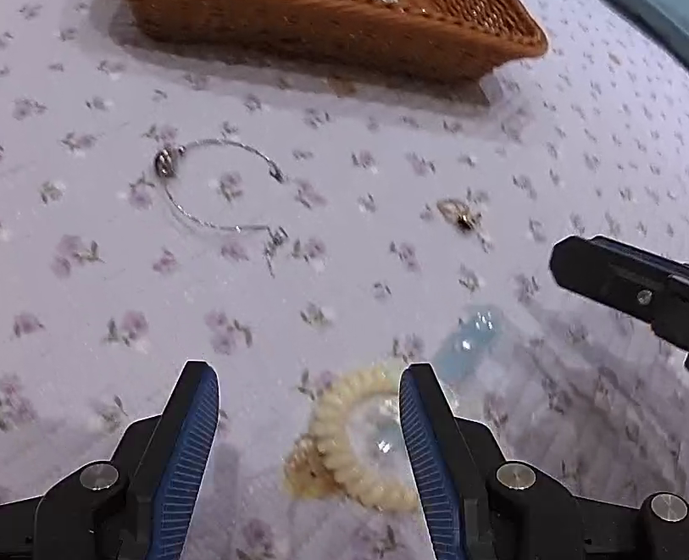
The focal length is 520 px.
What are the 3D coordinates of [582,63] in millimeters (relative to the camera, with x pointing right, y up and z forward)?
(277, 241, 518)

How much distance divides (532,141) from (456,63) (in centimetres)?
7.6

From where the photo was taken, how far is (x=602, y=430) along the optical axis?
21.0 cm

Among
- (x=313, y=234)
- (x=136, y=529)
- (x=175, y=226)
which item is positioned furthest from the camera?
(x=313, y=234)

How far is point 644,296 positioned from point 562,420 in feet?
0.26

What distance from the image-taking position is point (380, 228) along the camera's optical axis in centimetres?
24.3

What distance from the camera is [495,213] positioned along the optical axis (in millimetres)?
280

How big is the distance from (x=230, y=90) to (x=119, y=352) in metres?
0.16

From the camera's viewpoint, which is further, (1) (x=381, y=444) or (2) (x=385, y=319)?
(2) (x=385, y=319)

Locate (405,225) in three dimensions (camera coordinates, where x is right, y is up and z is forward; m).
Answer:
(0.029, 0.026, 0.250)

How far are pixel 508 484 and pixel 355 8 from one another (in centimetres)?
25.1

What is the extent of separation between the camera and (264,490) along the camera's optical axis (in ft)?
0.50

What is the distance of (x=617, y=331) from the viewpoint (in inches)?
10.00

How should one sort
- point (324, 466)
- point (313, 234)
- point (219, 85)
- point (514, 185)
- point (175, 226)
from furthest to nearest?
point (514, 185) > point (219, 85) > point (313, 234) > point (175, 226) > point (324, 466)

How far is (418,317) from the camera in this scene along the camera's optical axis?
217mm

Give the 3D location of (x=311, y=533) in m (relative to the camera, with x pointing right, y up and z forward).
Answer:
(-0.009, -0.079, 0.150)

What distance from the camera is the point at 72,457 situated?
136 mm

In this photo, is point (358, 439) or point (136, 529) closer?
point (136, 529)

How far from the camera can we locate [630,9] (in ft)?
2.14

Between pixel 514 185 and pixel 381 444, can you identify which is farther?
pixel 514 185

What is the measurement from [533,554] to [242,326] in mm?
140

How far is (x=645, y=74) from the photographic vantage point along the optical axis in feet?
1.84

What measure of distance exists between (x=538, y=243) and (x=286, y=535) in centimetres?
20.5
